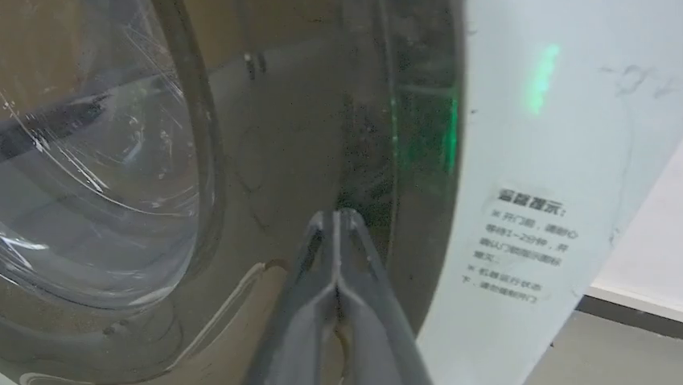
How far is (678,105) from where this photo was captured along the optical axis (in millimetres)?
106

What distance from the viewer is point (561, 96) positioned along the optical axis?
111 millimetres

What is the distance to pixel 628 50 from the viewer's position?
104 mm

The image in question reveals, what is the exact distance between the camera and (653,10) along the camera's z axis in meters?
0.099

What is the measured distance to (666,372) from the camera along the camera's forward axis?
689 millimetres

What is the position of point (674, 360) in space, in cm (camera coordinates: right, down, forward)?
(61.5, 31.0, 71.5)

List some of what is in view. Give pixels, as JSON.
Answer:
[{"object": "door", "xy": [299, 35]}]

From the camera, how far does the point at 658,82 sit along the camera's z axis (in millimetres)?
106

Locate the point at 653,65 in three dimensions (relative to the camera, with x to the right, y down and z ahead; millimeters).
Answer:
(82, -33, 104)

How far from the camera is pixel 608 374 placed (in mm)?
673

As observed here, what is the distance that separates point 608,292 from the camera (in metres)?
0.727
